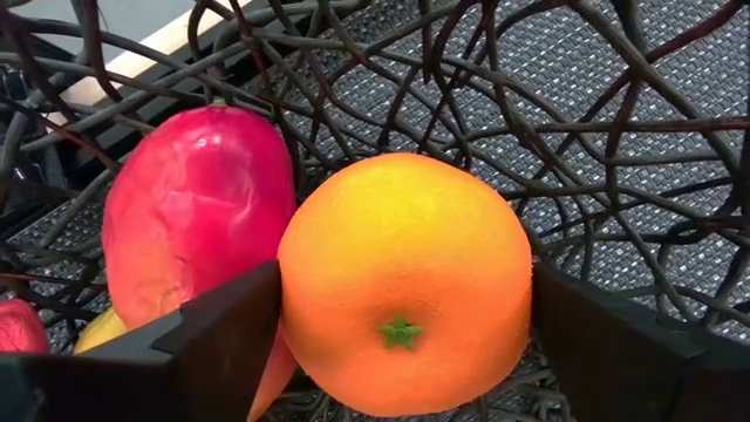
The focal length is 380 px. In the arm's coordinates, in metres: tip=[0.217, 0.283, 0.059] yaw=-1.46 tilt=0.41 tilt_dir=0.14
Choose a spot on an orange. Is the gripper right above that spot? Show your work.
Orange: pixel (404, 281)
Spot straight below the gripper: (412, 280)
Gap right in the image ~ -0.004 m
Gap up in the image ~ 0.002 m
Image right, in the arm's axes = (cos(yaw), sin(yaw)) = (cos(-1.46), sin(-1.46)) = (0.111, -0.994)
Image up, in the arm's axes = (-sin(yaw), cos(yaw)) = (0.994, 0.111)
Move = gap right * image right + gap up * image up = -0.004 * (0.111, -0.994) + 0.002 * (0.994, 0.111) = (0.002, 0.004) m
New position = tip + move = (0.217, 0.283) + (0.002, 0.004) = (0.219, 0.287) m
Length of the move = sqrt(0.002**2 + 0.004**2) = 0.004 m
Lined up (within 0.02 m)? 0.004 < 0.02, so yes
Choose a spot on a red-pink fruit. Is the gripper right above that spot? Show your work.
Red-pink fruit: pixel (199, 223)
Spot straight below the gripper: (412, 280)
Gap right in the image ~ -0.064 m
Gap up in the image ~ 0.017 m
Image right, in the arm's axes = (cos(yaw), sin(yaw)) = (cos(-1.46), sin(-1.46)) = (0.111, -0.994)
Image up, in the arm's axes = (-sin(yaw), cos(yaw)) = (0.994, 0.111)
Move = gap right * image right + gap up * image up = -0.064 * (0.111, -0.994) + 0.017 * (0.994, 0.111) = (0.010, 0.066) m
New position = tip + move = (0.217, 0.283) + (0.010, 0.066) = (0.227, 0.349) m
Length of the move = sqrt(0.010**2 + 0.066**2) = 0.067 m
Lined up (within 0.02 m)? 0.067 >= 0.02, so no
